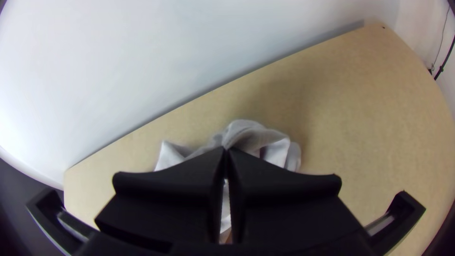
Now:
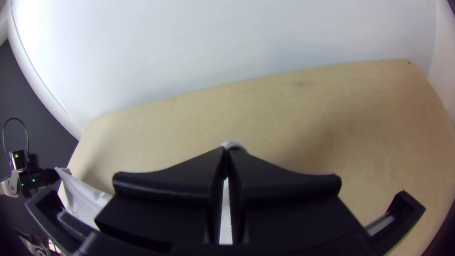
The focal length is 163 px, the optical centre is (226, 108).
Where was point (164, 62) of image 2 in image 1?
[104, 99]
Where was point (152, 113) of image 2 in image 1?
[116, 158]
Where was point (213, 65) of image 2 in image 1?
[159, 85]
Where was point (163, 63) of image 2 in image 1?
[104, 101]
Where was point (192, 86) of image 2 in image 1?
[145, 113]
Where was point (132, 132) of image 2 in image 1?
[106, 184]
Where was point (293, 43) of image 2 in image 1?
[251, 33]
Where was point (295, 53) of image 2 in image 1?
[256, 43]
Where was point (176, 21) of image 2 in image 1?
[99, 49]
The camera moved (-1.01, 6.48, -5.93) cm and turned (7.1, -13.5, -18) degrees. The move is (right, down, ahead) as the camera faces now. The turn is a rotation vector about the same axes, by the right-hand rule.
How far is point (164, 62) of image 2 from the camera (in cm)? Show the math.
In image 1: (104, 99)
Lens distortion: too large to triangulate
Depth: about 35.9 cm
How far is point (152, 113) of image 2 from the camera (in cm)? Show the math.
In image 1: (116, 158)
Lens distortion: too large to triangulate
Depth: about 38.5 cm
